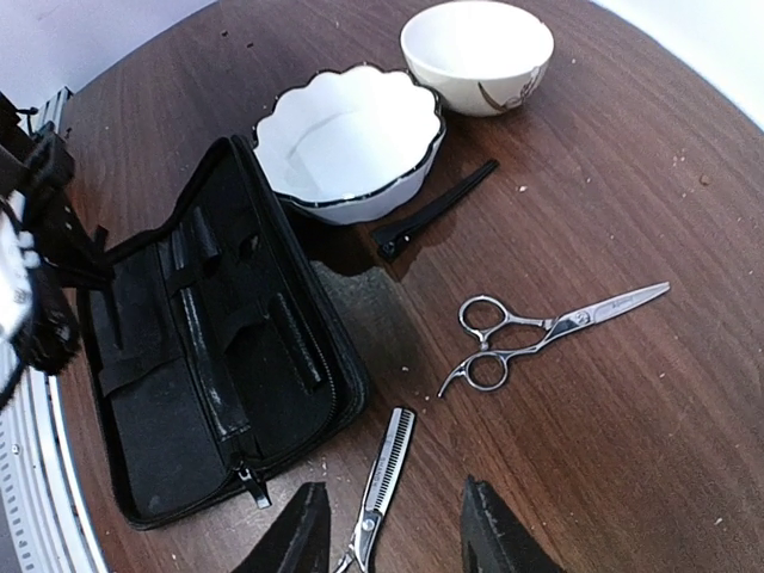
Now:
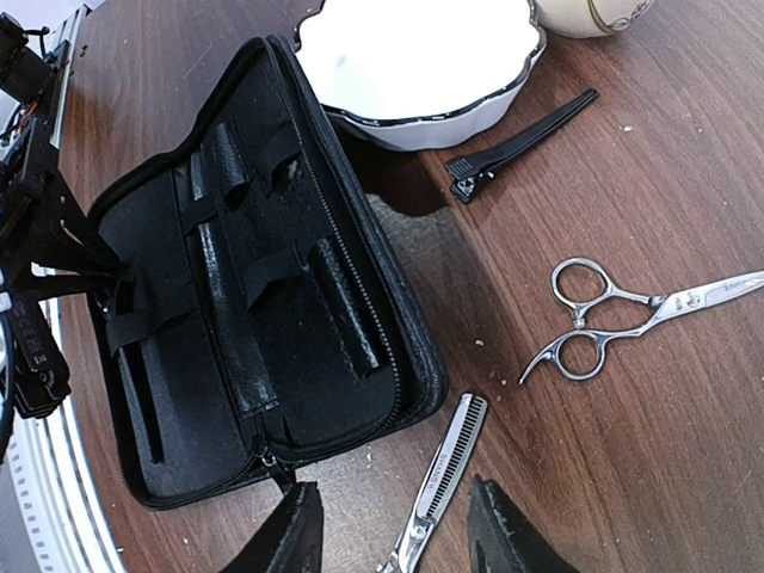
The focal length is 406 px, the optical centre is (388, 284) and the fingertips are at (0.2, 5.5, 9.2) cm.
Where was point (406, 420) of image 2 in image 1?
[344, 421]
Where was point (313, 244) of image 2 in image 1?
[271, 297]
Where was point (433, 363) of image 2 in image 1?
[359, 373]
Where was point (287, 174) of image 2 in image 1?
[250, 247]
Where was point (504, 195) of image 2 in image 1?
[420, 253]
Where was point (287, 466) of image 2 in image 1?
[258, 476]
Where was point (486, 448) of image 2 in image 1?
[417, 451]
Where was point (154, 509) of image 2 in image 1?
[145, 527]
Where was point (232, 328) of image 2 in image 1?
[211, 370]
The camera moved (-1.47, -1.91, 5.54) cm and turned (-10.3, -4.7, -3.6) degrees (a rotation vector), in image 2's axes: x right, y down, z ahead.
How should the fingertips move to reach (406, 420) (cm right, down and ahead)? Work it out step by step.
In image 1: (344, 421)
Lens distortion: small
Corrected for the turn = (344, 421) rotated by (10.3, 4.7, 3.6) degrees = (373, 341)
Parallax in y = 341 - 420 = -79 px
Pixels from centre = 341 - 284 = 57 px
Depth = (focal length * move down - pixels from centre * move ahead) / parallax = (406 * (-1.91) - 57 * 5.54) / (-79) = (-775.46 - 315.78) / (-79) = -1091.24 / (-79) = 13.8 cm
Right of the camera ~ 0.7 cm
Down from the camera ~ 4.8 cm
Offset = (right, down, depth) - fingertips = (0.7, 4.8, 13.8) - (0.2, 5.5, 9.2) = (0.5, -0.7, 4.6) cm
Between the fingers? no
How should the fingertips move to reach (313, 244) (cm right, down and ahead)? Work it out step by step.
In image 1: (271, 297)
Lens distortion: small
Corrected for the turn = (271, 297) rotated by (10.3, 4.7, 3.6) degrees = (307, 218)
Parallax in y = 218 - 244 = -26 px
Pixels from centre = 218 - 284 = -66 px
Depth = (focal length * move down - pixels from centre * move ahead) / parallax = (406 * (-1.91) - (-66) * 5.54) / (-26) = (-775.46 - (-365.64)) / (-26) = -409.82 / (-26) = 15.8 cm
Right of the camera = (x - centre x) * depth / focal length = (313 - 388) * 15.8 / 406 = -2.9 cm
Down from the camera = (y - centre y) * depth / focal length = (244 - 284) * 15.8 / 406 = -1.6 cm
Offset = (right, down, depth) - fingertips = (-2.9, -1.6, 15.8) - (0.2, 5.5, 9.2) = (-3.1, -7.1, 6.6) cm
Between the fingers? no
